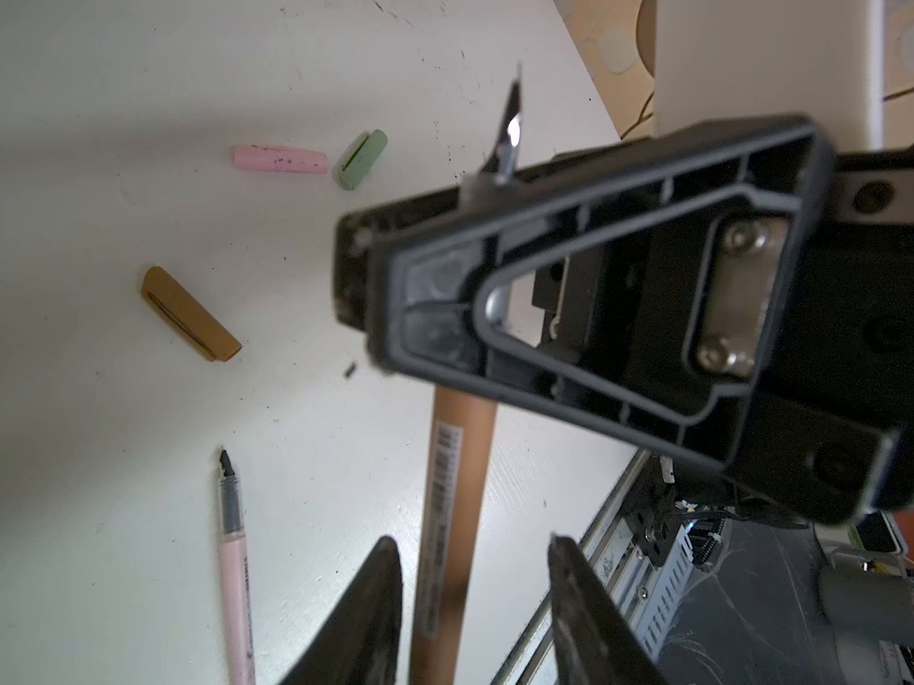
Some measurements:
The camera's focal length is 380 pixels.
If a robot mixed up left and right and fetched what it thought was the left one of the pink pen at <235, 557> and the brown pen at <456, 474> in this image, which would it bring, the pink pen at <235, 557> or the brown pen at <456, 474>?
the brown pen

Working up from the photo's lower edge, would the brown cap at <189, 313> be met later than the brown pen at <456, 474>?
yes

If you removed whichever of the pink pen at <235, 557> or the brown pen at <456, 474> is further right in the image, which would remain?
the pink pen

Holding the gripper still, which way must the brown cap at <189, 313> be shifted, left or right as the camera sees it, to end up at the gripper?
right

Would swinging the camera left bring the brown cap at <189, 313> closer to the middle of the image?
yes

If the photo were read like a map with north at the top, which of the pink pen at <235, 557> or the brown cap at <189, 313> would be further north?
the brown cap

